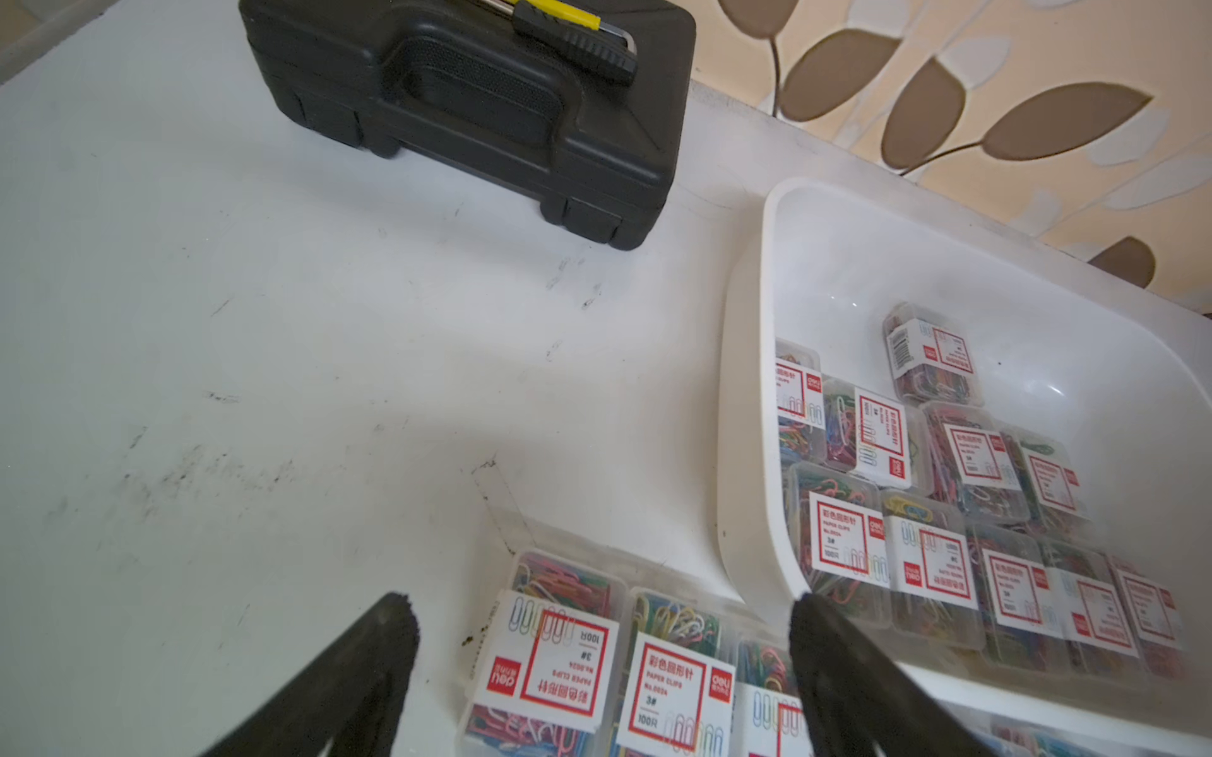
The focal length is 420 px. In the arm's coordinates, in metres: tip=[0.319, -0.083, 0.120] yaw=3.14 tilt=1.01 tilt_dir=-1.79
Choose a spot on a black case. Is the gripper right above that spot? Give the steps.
Black case: pixel (418, 74)
Spot straight below the gripper: (536, 619)
Gap right in the picture ≈ -0.091 m
Gap up in the picture ≈ 0.256 m
Picture right, in the arm's axes = (cos(yaw), sin(yaw)) = (cos(3.14), sin(3.14)) = (-1.000, 0.002)
Picture up, in the arm's axes = (-sin(yaw), cos(yaw)) = (-0.002, -1.000)
Move = gap right × picture right + gap up × picture up = -0.091 × (-1.000, 0.002) + 0.256 × (-0.002, -1.000) = (0.090, -0.256) m
Target = tip + move = (0.319, -0.083) + (0.090, -0.256) = (0.409, -0.339) m
Length of the move = √(0.090² + (-0.256)²) = 0.271 m
Lined up (within 0.02 m)? 0.271 ≥ 0.02, so no
